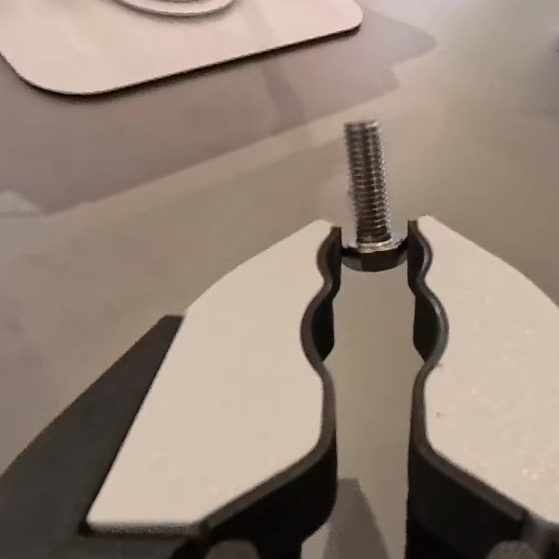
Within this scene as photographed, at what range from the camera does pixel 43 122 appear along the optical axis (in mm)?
277

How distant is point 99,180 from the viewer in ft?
0.849

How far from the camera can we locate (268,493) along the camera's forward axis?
6.8 cm

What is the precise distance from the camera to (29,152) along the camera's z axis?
0.265 metres

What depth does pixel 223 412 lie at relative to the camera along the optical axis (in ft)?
0.260

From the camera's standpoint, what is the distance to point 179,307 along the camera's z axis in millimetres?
223

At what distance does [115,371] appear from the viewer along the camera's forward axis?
0.090m

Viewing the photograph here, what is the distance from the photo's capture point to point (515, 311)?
8.9 cm

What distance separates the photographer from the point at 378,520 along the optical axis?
0.179 metres
